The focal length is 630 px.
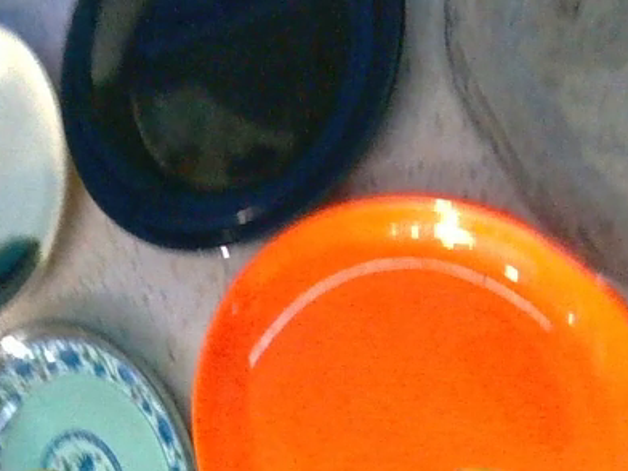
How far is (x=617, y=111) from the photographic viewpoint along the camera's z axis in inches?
7.56

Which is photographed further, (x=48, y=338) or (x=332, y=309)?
(x=48, y=338)

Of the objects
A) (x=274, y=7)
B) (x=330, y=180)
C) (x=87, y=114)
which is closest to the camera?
(x=330, y=180)

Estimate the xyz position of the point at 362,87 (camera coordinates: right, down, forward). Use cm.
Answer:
(1.5, -4.7, 20.6)

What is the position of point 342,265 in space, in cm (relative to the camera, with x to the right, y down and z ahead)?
(0.9, 1.0, 21.5)

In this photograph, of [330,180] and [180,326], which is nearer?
[330,180]

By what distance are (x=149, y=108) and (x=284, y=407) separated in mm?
134

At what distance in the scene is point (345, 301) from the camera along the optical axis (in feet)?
0.716

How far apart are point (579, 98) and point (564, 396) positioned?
0.288ft

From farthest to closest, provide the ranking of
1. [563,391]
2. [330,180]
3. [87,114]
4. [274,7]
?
[87,114]
[274,7]
[330,180]
[563,391]

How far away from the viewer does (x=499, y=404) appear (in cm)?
19.6

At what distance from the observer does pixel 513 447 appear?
0.193 m

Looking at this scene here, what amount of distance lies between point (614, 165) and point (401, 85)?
7.1cm

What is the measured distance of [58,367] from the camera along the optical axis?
27.2 cm

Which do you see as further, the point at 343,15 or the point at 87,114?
the point at 87,114

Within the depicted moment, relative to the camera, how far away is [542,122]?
200 millimetres

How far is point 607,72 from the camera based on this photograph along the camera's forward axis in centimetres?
19.4

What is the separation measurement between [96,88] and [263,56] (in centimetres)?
7.8

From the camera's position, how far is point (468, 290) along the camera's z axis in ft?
0.658

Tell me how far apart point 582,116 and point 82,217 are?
205 millimetres

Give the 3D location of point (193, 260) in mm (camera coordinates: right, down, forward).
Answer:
(-49, 10, 252)

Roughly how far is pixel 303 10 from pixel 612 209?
122mm

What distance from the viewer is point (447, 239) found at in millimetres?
197
